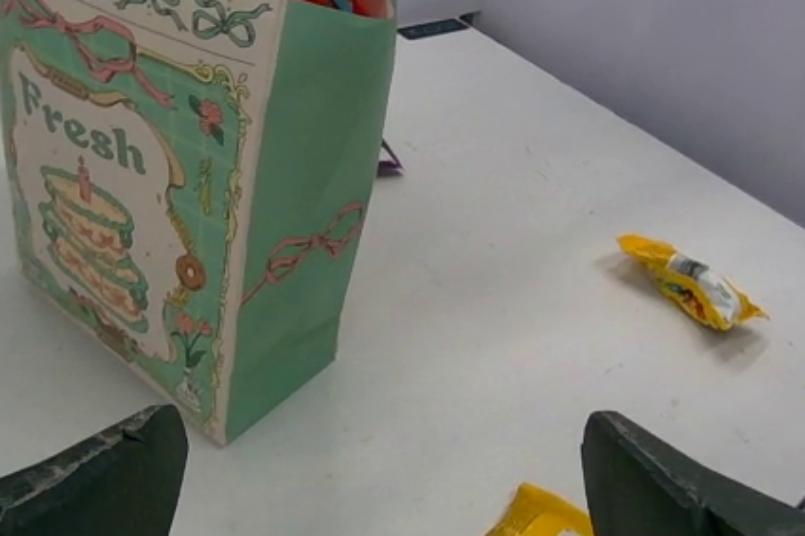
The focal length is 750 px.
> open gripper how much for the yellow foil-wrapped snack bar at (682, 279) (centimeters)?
Around 3.9 cm.
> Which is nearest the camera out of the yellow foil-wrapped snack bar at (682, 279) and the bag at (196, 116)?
The bag.
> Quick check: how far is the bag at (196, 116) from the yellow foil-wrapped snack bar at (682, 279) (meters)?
Around 0.430 m.
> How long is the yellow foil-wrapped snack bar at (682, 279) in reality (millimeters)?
Around 119 mm.
